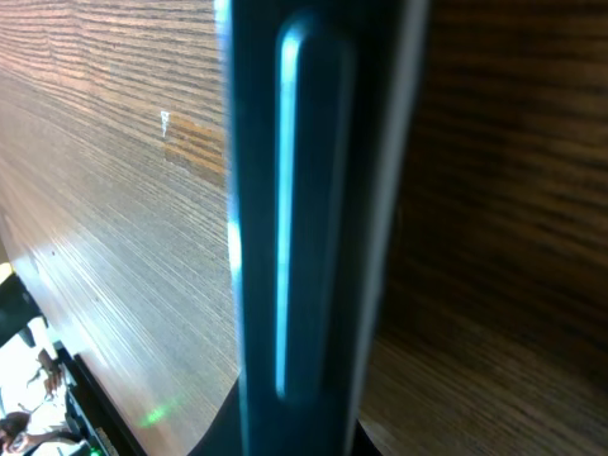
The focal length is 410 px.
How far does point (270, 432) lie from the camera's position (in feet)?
0.221

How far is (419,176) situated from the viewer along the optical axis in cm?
7.3

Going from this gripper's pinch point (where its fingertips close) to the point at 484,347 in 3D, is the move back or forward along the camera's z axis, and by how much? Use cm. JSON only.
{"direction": "back", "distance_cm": 1.8}

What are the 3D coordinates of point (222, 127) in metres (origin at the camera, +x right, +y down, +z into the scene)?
(-0.022, -0.027, 0.111)

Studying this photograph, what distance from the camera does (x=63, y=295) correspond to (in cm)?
41.6

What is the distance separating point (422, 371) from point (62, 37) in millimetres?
192

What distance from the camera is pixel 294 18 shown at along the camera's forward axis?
4.8 centimetres

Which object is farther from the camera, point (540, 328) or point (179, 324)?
point (179, 324)

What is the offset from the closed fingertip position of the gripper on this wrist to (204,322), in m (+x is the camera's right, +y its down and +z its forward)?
(-0.037, 0.004, 0.073)

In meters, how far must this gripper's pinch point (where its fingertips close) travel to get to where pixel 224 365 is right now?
0.082

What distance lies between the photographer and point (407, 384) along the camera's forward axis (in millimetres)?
94

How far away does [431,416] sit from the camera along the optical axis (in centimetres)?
9.3

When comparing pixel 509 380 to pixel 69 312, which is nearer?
pixel 509 380

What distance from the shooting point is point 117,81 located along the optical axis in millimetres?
149

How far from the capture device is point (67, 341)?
0.540 m

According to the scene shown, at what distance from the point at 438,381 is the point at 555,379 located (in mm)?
24

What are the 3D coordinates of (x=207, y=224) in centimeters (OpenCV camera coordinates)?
(-3.3, -0.1, 13.7)

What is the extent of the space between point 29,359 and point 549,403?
294.4 cm

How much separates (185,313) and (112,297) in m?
0.114

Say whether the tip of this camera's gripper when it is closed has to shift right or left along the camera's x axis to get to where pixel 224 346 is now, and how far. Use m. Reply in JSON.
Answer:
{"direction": "left", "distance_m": 0.028}

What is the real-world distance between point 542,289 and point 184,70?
103 mm

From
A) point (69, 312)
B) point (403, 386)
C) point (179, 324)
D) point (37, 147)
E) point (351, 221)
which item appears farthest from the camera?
point (69, 312)

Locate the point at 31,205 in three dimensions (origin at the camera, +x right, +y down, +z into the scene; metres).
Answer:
(-0.253, -0.021, 0.369)

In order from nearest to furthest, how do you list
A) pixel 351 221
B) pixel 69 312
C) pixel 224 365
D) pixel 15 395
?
pixel 351 221, pixel 224 365, pixel 69 312, pixel 15 395

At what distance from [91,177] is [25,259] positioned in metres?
0.445

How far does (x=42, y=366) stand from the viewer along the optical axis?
228.7 cm

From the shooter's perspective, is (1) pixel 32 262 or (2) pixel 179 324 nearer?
(2) pixel 179 324
